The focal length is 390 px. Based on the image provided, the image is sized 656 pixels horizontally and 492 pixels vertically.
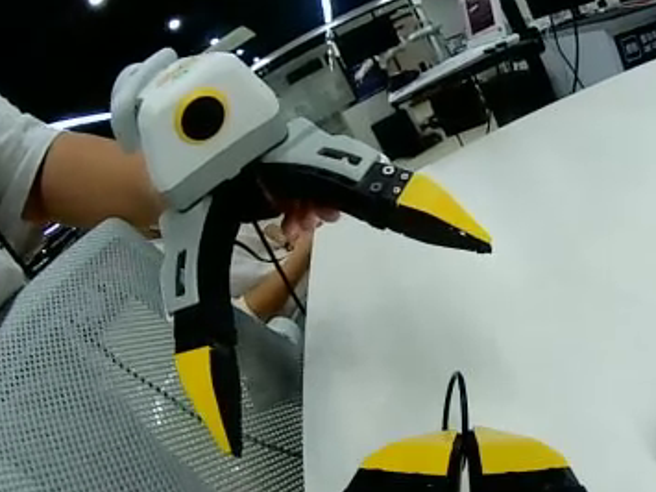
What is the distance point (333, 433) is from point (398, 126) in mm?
3349

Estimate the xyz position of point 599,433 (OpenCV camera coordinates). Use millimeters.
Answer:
(100, 76, 112)

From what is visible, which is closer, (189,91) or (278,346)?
(189,91)

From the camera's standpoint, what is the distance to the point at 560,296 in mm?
188

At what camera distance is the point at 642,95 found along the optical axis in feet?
1.156

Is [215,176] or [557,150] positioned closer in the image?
[215,176]

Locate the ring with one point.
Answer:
(455, 398)

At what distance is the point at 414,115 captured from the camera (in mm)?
3279

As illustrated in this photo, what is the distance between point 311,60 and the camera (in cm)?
435.0

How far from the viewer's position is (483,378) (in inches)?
6.98

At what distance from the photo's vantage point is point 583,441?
0.115 meters

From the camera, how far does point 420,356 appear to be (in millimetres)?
221

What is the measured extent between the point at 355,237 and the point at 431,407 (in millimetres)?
289

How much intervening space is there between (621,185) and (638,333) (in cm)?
15.8

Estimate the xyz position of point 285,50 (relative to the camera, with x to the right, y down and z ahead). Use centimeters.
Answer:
(-65.5, -234.0, 439.0)

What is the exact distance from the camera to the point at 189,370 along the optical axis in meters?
0.164

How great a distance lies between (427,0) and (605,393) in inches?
193.42

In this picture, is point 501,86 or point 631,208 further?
point 501,86
